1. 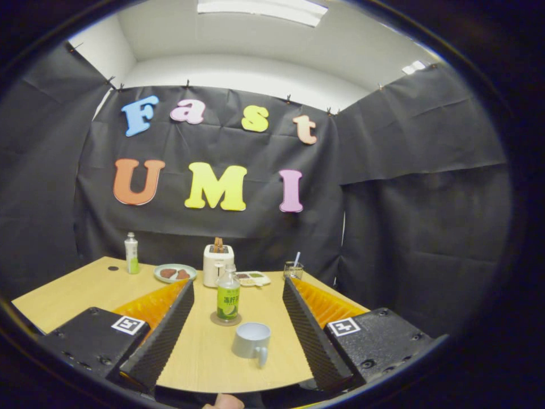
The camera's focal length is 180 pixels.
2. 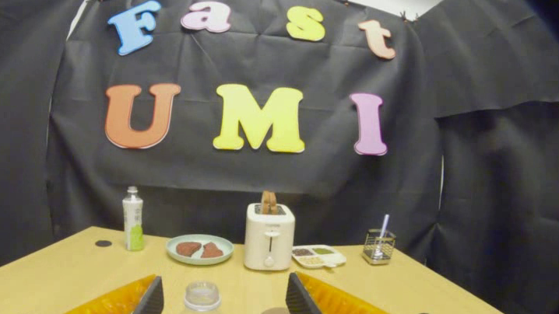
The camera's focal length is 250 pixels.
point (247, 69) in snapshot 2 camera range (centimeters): 98.1
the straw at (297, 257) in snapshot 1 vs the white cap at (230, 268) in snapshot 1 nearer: white cap
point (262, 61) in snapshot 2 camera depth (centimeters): 99.8
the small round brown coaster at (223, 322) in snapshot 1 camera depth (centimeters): 40.2
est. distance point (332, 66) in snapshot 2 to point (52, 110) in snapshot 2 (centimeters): 122.9
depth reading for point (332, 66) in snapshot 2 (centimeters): 105.3
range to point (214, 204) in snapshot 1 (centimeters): 98.5
